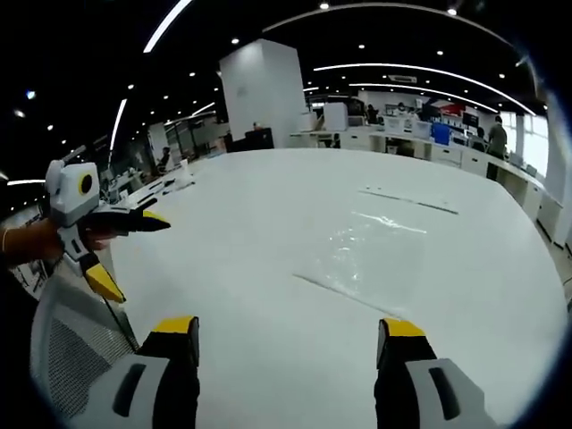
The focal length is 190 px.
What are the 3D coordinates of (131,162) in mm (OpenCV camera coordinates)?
(-4328, -1796, 3698)

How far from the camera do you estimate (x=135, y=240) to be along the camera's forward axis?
1.390 feet

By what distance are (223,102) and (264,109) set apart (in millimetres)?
818

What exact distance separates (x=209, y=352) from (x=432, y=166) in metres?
1.059

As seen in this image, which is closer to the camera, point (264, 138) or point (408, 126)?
point (408, 126)

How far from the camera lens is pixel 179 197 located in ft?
2.213

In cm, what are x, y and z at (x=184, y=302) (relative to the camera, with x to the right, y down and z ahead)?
(-15.6, 11.6, 24.0)

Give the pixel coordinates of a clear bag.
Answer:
(375,259)

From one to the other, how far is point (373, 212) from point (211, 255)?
354mm

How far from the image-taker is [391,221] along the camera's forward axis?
0.356 meters

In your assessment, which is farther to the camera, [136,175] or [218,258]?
[136,175]

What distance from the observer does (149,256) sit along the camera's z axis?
13.77 inches

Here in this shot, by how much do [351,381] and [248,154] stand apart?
140.2cm

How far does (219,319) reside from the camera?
21.5cm

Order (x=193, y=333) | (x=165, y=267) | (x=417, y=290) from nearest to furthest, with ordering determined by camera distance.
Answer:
(x=193, y=333)
(x=417, y=290)
(x=165, y=267)

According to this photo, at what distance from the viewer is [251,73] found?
1.934 metres

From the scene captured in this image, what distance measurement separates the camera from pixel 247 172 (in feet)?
2.662

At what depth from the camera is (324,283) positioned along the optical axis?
25.0 cm
